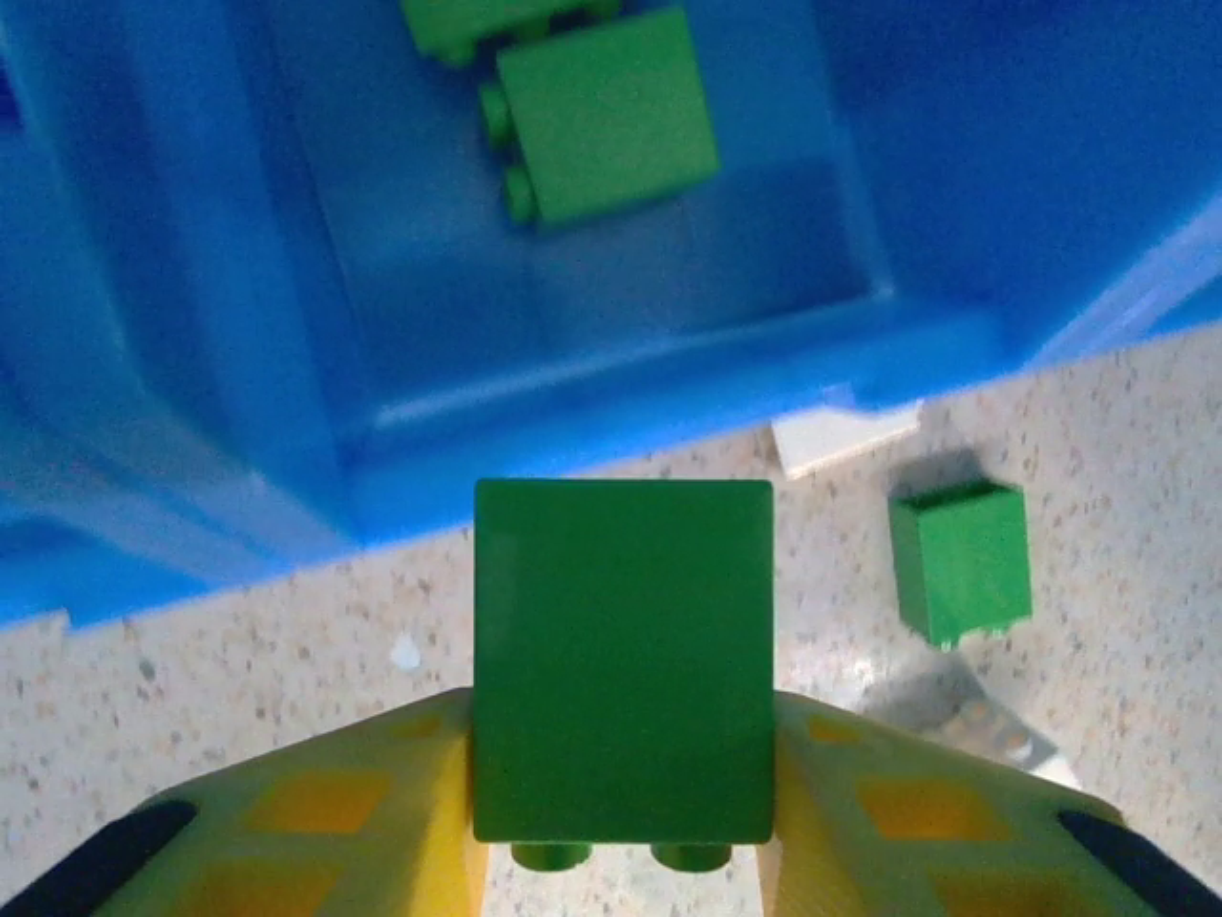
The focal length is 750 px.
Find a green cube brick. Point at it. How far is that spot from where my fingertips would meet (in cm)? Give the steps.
Where the fingertips would meet: pixel (621, 730), depth ≈ 9.3 cm
Green cube brick: pixel (604, 113), depth ≈ 14.4 cm
Forward = object depth - fingertip depth = 14.4 - 9.3 = 5.1 cm
Right of the fingertips ≈ -0.3 cm
Down from the fingertips ≈ -10.1 cm
Total distance = sqrt(forward^2 + right^2 + down^2) = sqrt(5.1^2 + (-0.3)^2 + (-10.1)^2) = 11.3 cm
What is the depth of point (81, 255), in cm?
6.7
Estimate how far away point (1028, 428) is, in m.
0.21
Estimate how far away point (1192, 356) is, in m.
0.22
